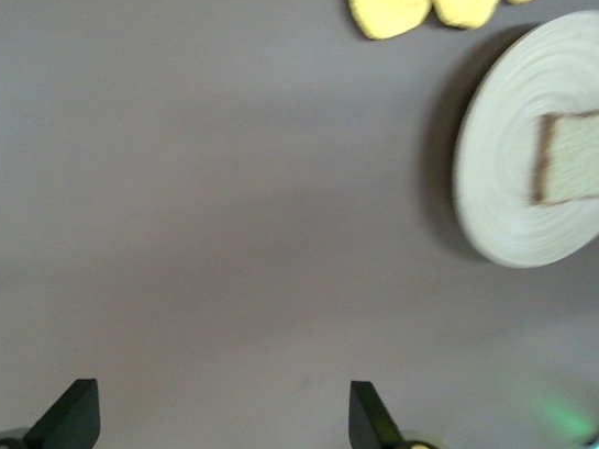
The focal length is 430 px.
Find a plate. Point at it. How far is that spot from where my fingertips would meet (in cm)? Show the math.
Where the fingertips would meet: pixel (224, 406), depth ≈ 16.4 cm
Plate: pixel (546, 75), depth ≈ 49.8 cm
Forward = object depth - fingertip depth = 49.8 - 16.4 = 33.4 cm
Right of the fingertips ≈ 36.0 cm
Down from the fingertips ≈ -26.3 cm
Distance = √(forward² + right² + down²) = √(33.4² + 36.0² + (-26.3)²) = 55.7 cm
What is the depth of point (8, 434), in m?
0.438
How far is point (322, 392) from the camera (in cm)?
58.0
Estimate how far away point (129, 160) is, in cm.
41.2
